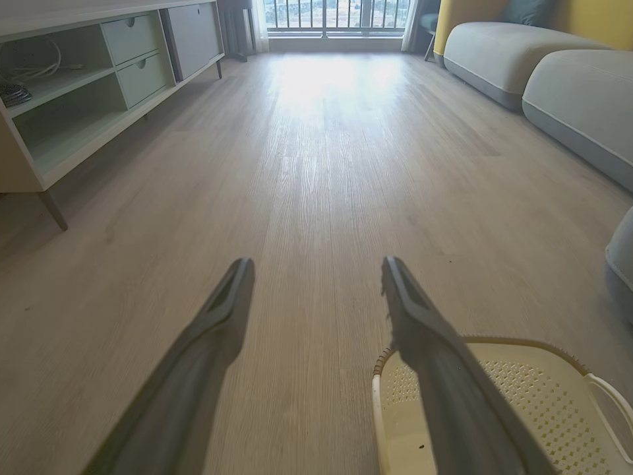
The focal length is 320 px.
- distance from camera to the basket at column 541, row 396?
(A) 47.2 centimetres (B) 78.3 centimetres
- A
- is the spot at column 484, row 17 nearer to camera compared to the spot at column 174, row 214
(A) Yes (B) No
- B
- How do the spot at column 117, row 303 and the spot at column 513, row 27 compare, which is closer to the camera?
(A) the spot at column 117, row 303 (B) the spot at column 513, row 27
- A
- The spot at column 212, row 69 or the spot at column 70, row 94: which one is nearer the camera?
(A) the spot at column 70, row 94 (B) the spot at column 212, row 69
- A
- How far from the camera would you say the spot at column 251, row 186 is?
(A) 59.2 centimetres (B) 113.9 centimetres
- B
